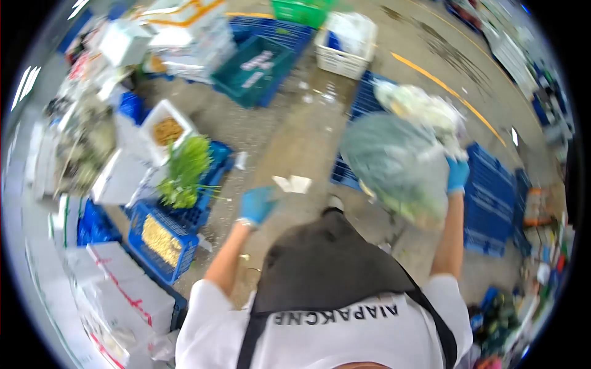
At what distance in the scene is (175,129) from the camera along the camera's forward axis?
1302 mm

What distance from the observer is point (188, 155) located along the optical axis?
1232 mm

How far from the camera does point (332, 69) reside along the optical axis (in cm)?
147.5

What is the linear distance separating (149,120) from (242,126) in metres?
0.861

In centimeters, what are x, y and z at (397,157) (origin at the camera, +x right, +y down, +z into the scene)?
(33.8, -7.9, 53.2)

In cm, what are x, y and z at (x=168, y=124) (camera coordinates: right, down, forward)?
(-99.8, -47.2, 125.4)

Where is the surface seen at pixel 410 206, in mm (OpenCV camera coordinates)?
(456, 90, 621)

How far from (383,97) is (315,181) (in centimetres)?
89.2

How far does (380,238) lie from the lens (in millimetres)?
1426

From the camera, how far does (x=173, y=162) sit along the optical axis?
1.199m

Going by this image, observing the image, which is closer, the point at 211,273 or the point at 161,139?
the point at 211,273

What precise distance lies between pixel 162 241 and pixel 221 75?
1508 millimetres

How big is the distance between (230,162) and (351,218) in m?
1.103

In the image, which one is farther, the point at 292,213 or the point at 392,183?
the point at 292,213

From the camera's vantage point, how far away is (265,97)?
4.739ft

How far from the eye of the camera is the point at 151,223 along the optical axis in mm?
1245

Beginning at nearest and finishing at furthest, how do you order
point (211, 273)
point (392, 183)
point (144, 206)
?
point (211, 273) → point (392, 183) → point (144, 206)

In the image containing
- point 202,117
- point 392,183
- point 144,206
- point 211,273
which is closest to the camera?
point 211,273

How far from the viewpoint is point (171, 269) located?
1.174 m

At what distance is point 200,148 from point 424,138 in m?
1.353

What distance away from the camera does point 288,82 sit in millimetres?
1562

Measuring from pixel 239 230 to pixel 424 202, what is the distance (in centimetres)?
61.8
